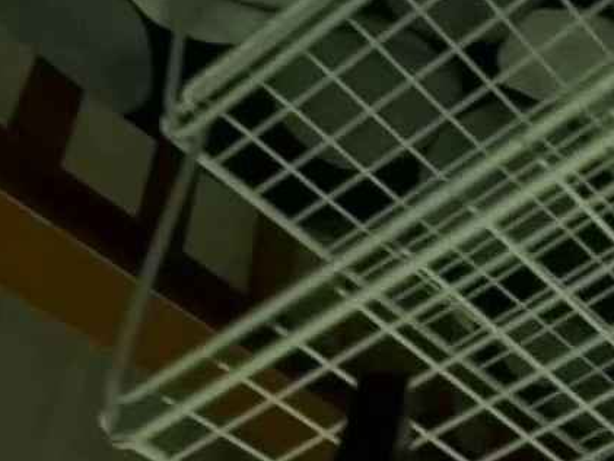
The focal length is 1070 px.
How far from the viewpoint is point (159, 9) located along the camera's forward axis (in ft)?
2.206

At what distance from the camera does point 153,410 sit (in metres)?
0.367

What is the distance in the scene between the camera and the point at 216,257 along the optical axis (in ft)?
2.565

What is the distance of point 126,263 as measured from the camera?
65.5 centimetres

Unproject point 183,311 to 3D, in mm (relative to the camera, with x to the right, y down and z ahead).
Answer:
(-73, 50, 674)

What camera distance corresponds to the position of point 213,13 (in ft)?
2.195

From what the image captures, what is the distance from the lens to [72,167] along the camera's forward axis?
72.5 centimetres

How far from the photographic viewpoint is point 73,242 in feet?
2.088

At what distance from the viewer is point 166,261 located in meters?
0.704

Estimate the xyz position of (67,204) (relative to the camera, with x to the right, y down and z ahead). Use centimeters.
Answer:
(-13.4, -1.4, 65.0)

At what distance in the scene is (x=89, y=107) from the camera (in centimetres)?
75.4
